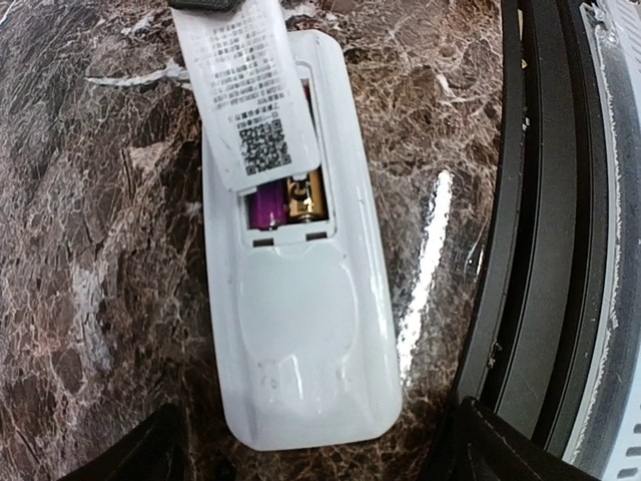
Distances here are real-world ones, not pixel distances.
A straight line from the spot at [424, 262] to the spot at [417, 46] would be 3.6 inches long.
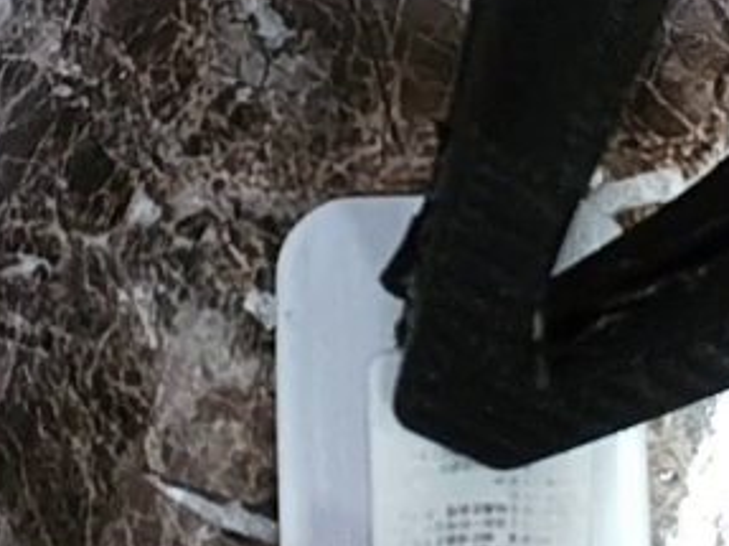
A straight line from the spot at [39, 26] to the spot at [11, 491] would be 3.0 inches long.
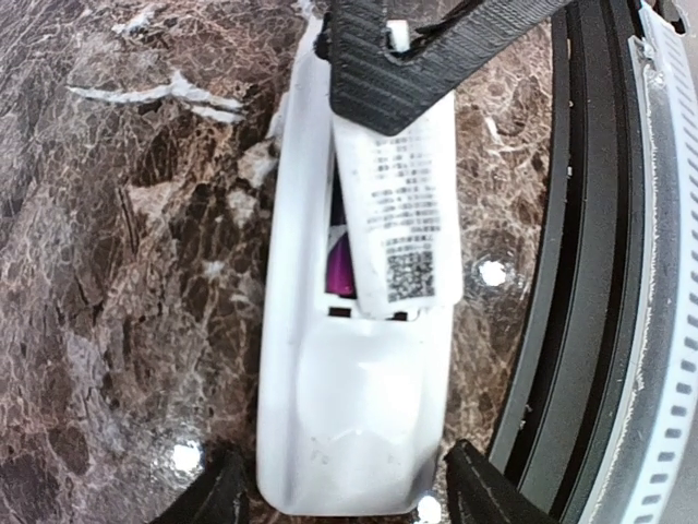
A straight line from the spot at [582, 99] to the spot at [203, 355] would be 7.2 inches long.
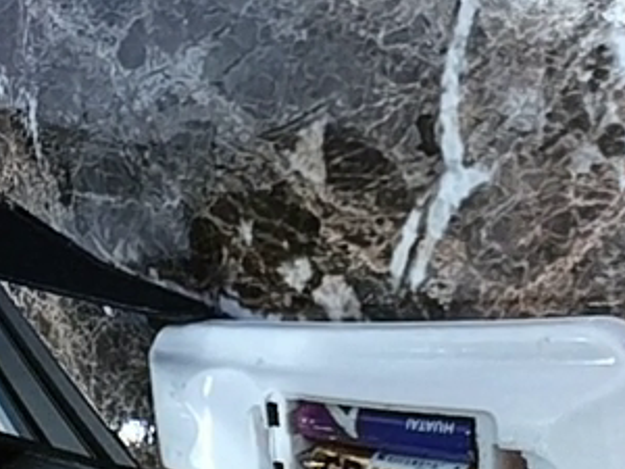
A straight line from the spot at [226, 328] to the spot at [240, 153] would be 1.8 inches long.
